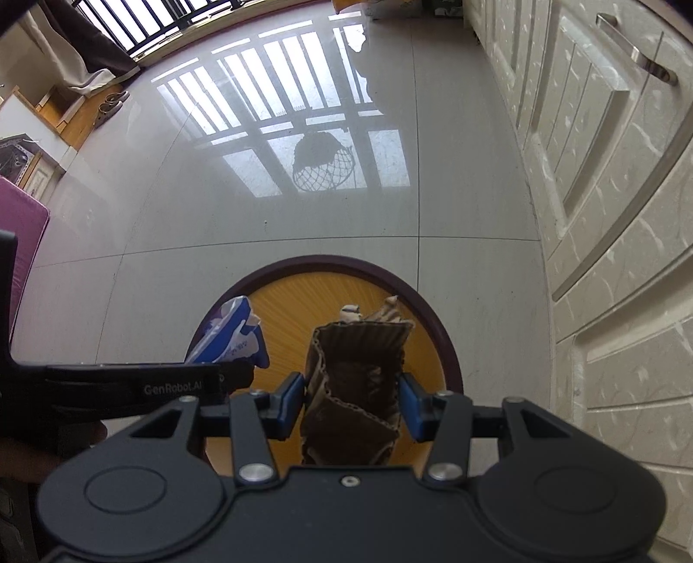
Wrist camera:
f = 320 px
- Find the distance between pixel x=522, y=213 and the camera. Use cm. No need to be exact. Digits only.
= 53
- Nearer to camera: pixel x=472, y=338, or pixel x=613, y=260?
= pixel x=613, y=260
- Which is farther out, pixel x=609, y=312 or pixel x=405, y=135?
= pixel x=405, y=135
- Pixel x=613, y=273 or pixel x=500, y=325: which one is nearer the camera?
= pixel x=613, y=273
